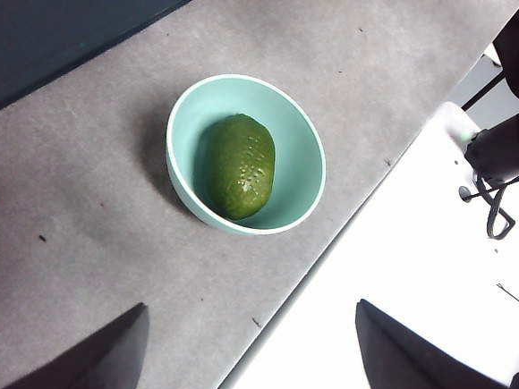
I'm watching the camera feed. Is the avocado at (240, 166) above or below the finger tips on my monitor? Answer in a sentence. The avocado at (240, 166) appears above the finger tips in the camera image.
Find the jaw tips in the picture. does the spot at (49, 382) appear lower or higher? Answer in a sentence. The spot at (49, 382) is lower in the picture.
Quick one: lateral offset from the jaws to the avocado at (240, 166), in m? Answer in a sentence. To line the gripper up with the avocado at (240, 166), it needs to move 0.010 m left.
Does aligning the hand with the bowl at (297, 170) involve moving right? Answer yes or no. Yes
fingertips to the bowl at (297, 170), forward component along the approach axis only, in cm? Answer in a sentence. Counting only the direction the gripper points, the bowl at (297, 170) is ahead of the jaw tips by 20.7 cm.
